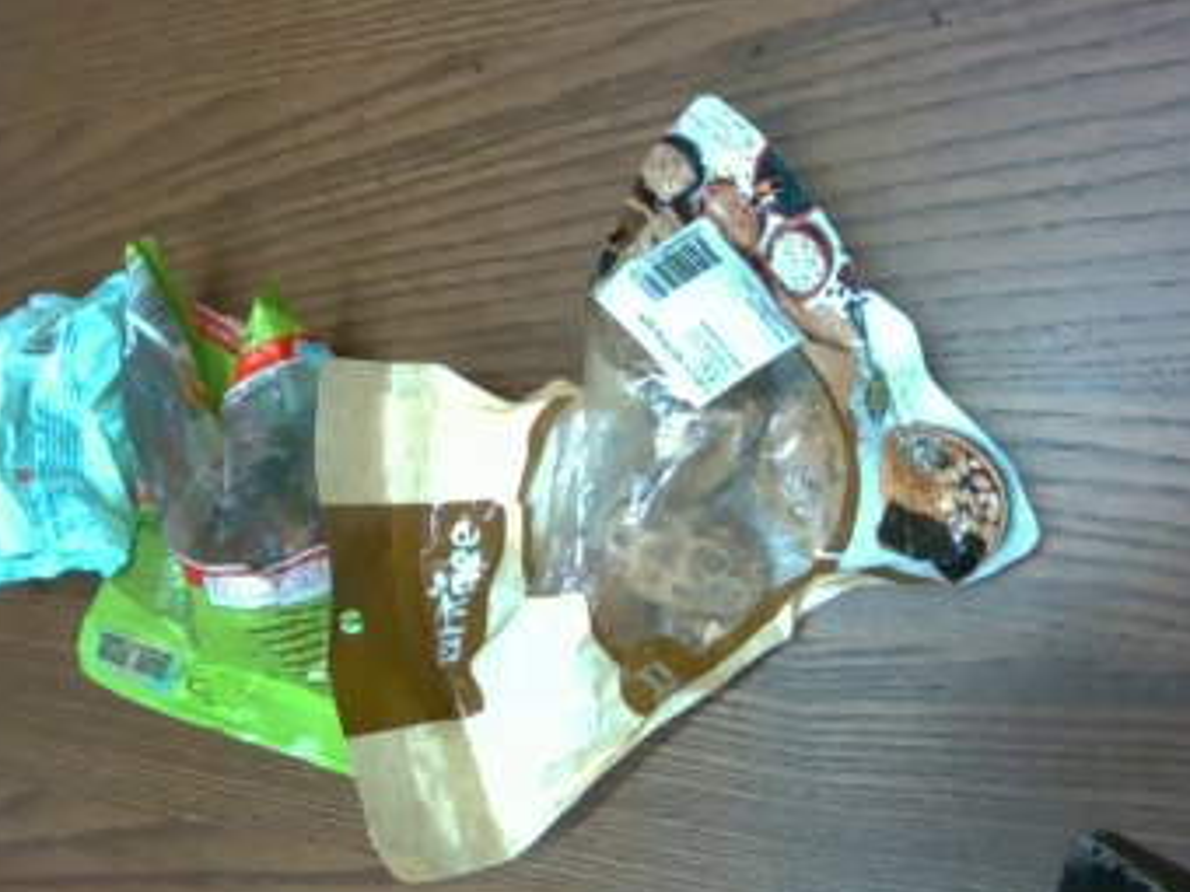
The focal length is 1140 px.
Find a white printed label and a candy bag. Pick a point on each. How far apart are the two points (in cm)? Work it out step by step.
White printed label: pixel (687, 299), depth ≈ 31.4 cm
Candy bag: pixel (593, 536), depth ≈ 32.9 cm
Gap in the image plane ≈ 7.1 cm
Depth gap = 32.9 - 31.4 = 1.5 cm
Straight-line distance = √(gap in the image plane² + depth gap²) = √(7.1² + 1.5²) = 7.3 cm
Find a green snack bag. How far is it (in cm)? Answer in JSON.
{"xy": [204, 634], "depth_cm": 39.2}
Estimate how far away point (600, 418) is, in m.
0.33
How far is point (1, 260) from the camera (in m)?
0.50
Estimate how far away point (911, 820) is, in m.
0.32
